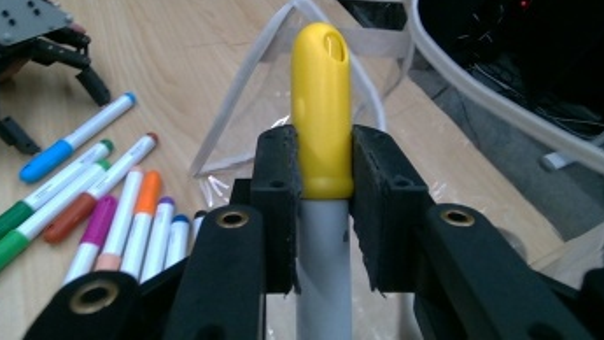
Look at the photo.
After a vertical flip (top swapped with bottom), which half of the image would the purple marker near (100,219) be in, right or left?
Left
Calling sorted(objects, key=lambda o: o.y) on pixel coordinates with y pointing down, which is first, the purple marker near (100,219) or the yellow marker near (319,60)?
The yellow marker
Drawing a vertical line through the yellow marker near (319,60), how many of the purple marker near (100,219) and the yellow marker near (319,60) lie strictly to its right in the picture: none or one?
None
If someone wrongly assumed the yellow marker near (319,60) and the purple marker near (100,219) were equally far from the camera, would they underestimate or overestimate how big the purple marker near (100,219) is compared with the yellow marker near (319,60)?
Underestimate
